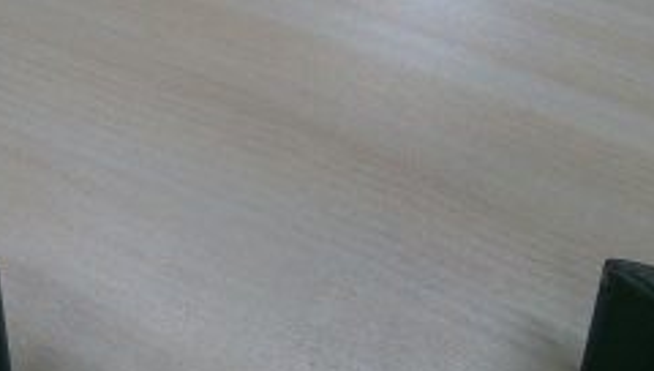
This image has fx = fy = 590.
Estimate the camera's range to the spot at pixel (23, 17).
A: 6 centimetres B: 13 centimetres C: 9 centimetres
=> B: 13 centimetres
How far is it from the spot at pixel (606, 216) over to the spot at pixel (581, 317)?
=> 2 centimetres.
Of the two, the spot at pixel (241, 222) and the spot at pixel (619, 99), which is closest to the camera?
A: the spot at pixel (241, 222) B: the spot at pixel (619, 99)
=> A: the spot at pixel (241, 222)
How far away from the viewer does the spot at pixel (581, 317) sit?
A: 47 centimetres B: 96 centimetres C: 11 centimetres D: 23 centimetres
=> C: 11 centimetres
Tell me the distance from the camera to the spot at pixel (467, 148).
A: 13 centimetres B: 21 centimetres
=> A: 13 centimetres
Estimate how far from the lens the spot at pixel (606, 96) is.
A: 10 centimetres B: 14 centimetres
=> B: 14 centimetres
